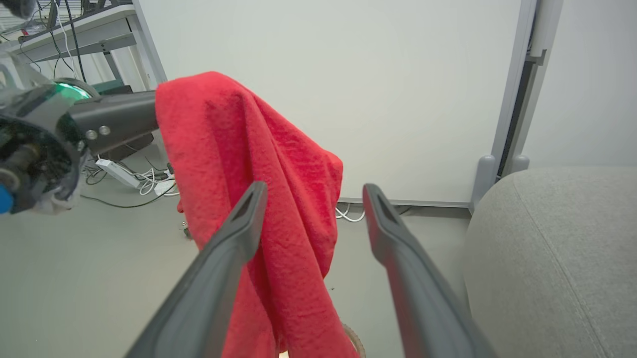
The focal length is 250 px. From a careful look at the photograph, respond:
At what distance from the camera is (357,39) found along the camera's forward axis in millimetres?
583

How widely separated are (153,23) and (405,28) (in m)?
0.702

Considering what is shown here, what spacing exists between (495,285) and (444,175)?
16.81 inches

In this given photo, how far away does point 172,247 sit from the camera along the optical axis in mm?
852

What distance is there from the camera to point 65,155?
100 mm

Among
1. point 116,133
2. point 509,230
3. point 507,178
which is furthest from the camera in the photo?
point 507,178

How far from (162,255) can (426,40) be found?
1.012 meters

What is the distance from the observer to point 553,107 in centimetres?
54.9

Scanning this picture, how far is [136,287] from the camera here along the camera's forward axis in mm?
714

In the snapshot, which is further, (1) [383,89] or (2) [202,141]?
(1) [383,89]

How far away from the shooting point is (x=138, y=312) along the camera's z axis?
64.1cm

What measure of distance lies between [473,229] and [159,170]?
151.0cm

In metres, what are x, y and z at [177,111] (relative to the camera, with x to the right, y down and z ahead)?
(-0.071, -0.034, 0.124)

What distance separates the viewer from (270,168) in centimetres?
13.0

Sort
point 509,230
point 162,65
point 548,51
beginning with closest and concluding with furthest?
1. point 509,230
2. point 548,51
3. point 162,65

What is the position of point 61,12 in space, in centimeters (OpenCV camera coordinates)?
(-94.0, -61.4, 82.6)

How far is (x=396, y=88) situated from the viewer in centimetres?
62.0

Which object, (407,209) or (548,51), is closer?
(548,51)

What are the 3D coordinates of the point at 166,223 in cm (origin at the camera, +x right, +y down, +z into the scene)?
(-60.9, 18.4, 97.9)

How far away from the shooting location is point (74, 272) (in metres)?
0.798

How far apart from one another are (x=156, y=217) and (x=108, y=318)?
46.5cm

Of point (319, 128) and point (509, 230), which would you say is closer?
point (509, 230)

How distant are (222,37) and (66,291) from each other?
92.7 centimetres
